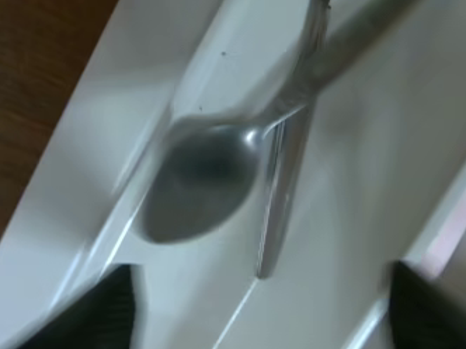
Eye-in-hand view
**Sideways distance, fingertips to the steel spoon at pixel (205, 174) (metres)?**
Left by 0.020 m

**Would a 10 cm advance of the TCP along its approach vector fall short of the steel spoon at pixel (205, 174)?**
No

